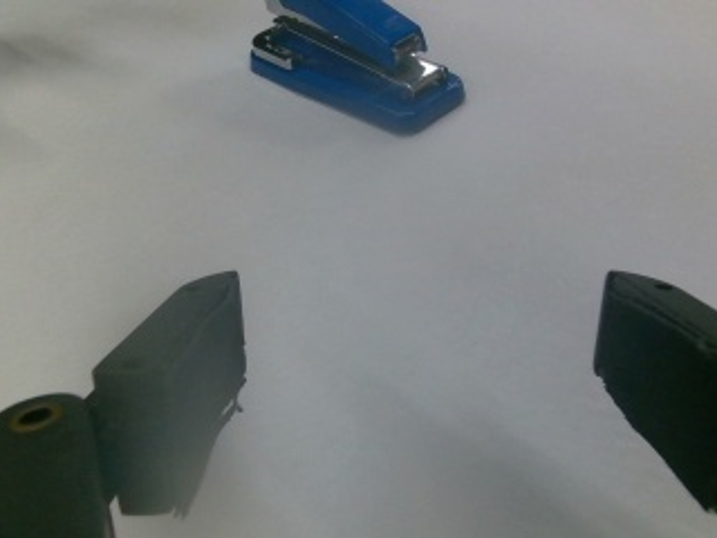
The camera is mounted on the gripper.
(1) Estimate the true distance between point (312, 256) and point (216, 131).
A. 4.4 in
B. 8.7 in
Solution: A.
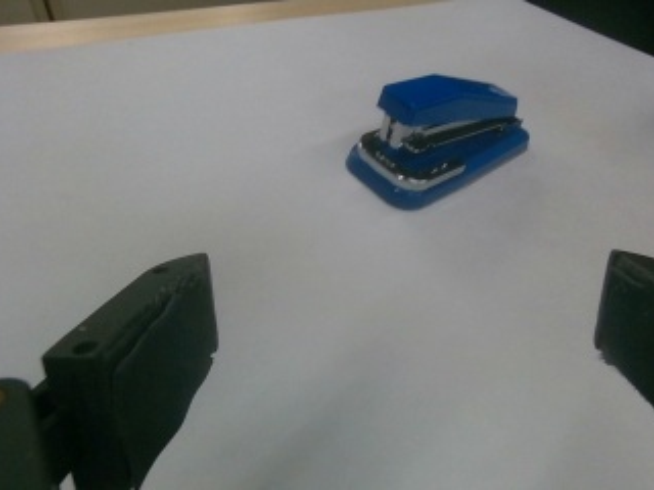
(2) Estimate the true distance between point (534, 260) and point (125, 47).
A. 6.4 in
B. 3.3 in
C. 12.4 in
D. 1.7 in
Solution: C.
